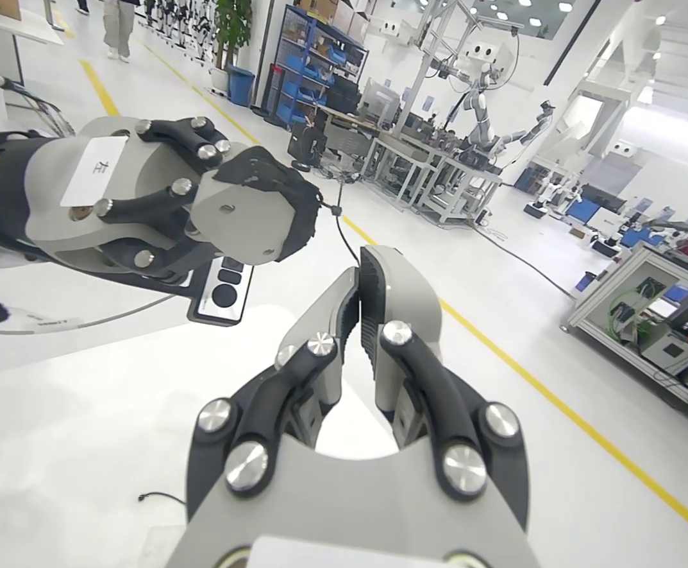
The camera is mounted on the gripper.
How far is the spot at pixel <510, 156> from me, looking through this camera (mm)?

4040 millimeters

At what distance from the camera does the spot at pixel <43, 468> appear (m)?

0.310 meters

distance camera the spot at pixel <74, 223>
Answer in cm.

12.6 centimeters

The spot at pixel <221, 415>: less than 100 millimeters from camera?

yes

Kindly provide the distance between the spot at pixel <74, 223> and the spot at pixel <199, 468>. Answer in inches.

4.8 inches

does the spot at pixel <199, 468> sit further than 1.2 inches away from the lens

yes

